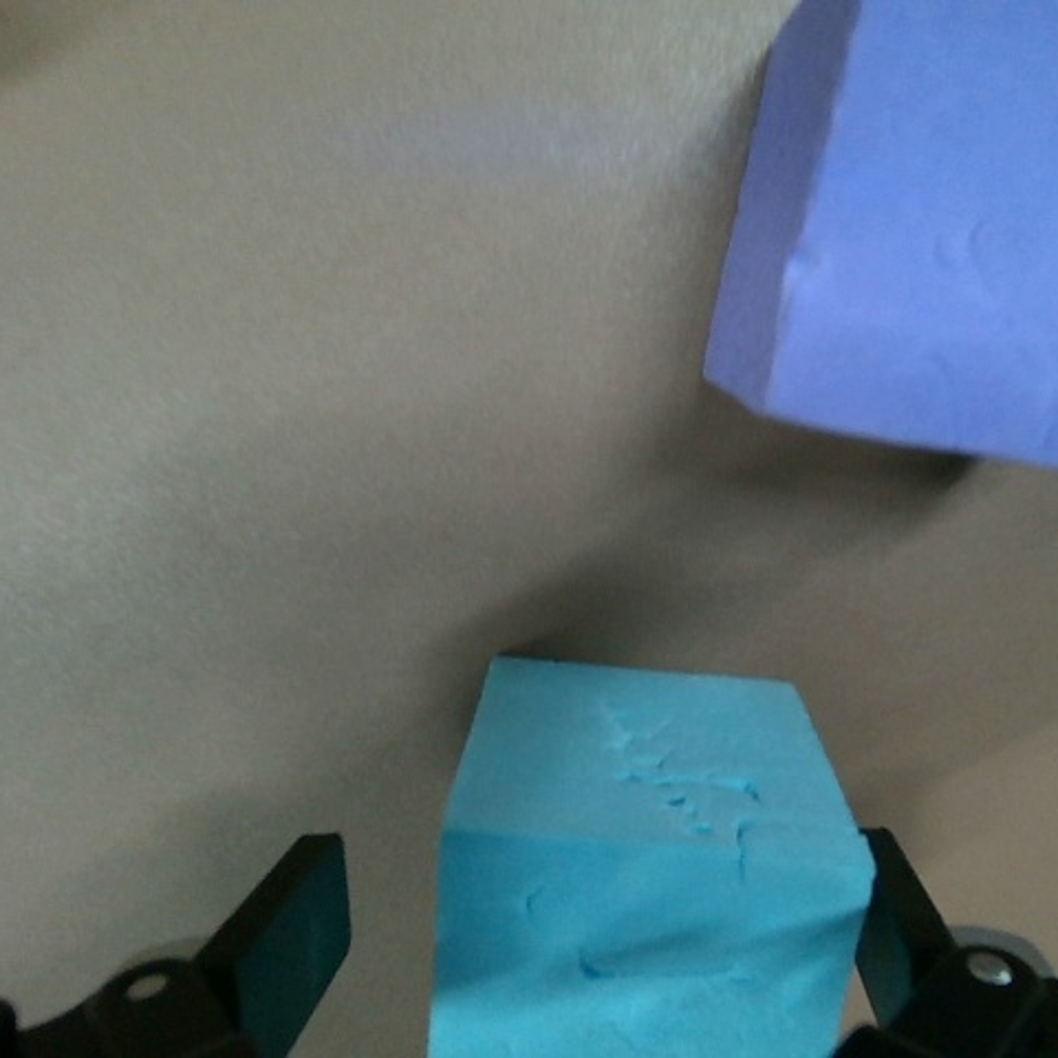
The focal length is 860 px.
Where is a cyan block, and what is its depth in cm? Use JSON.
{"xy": [657, 869], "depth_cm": 11.8}
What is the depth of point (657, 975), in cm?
12.1
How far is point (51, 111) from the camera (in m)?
0.141
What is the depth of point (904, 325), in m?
0.102
